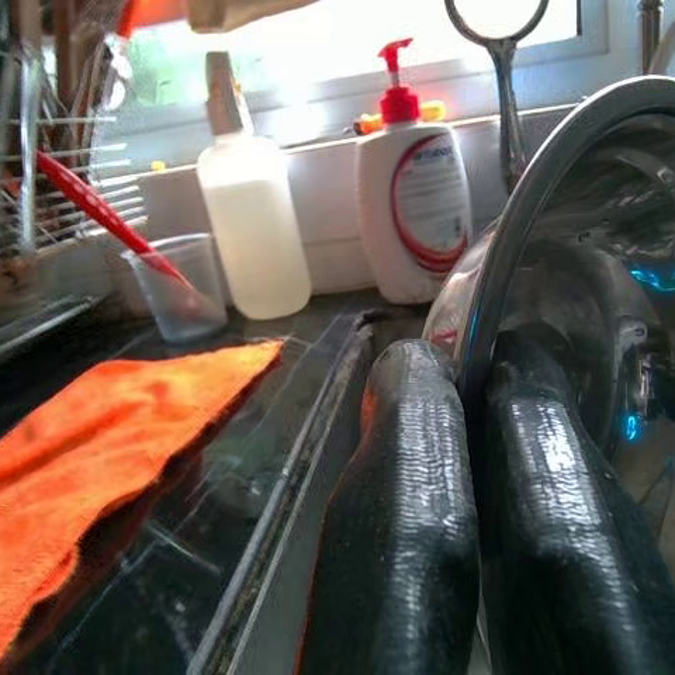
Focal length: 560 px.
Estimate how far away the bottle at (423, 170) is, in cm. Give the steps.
Real size ≈ 8.3 cm
Opposite edges: (357, 173), (464, 169)
Size in the image = √((464 - 357)² + (173 - 169)²) = 107 px
Depth = focal length × real size / size in the image = 560 × 8.3 / 107 = 43.4 cm
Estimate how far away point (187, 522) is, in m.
0.23
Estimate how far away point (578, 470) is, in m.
0.06
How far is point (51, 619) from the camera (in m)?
0.19
